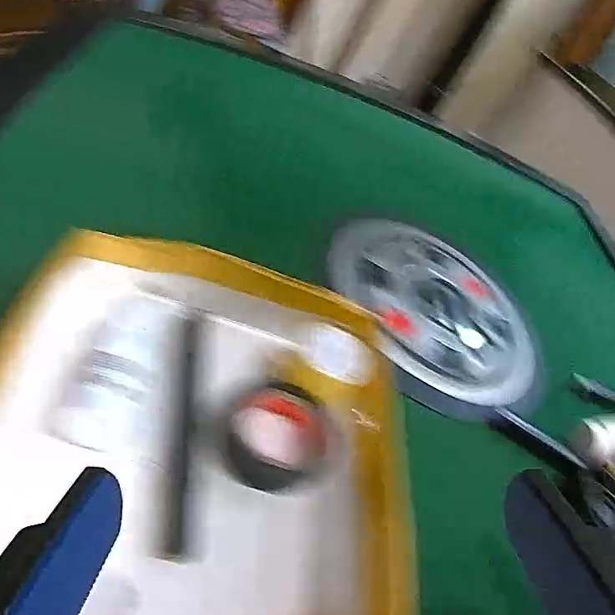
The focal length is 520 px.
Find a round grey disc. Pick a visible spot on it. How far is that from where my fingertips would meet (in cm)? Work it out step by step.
Where the fingertips would meet: at (311, 461), depth ≈ 13.1 cm
Round grey disc: at (434, 323), depth ≈ 40.6 cm
Ahead = object depth − fingertip depth = 40.6 − 13.1 = 27.5 cm
Right of the fingertips ≈ 9.8 cm
Down from the fingertips ≈ -3.8 cm
Total distance = √(ahead² + right² + down²) = √(27.5² + 9.8² + (-3.8)²) = 29.4 cm
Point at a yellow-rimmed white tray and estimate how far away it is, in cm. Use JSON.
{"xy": [389, 421], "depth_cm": 26.2}
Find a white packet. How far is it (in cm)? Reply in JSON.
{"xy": [116, 375], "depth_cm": 24.8}
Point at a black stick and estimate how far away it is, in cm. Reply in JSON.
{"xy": [183, 438], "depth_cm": 24.6}
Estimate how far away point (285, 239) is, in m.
0.401
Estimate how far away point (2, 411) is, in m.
0.206
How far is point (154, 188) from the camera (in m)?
0.376
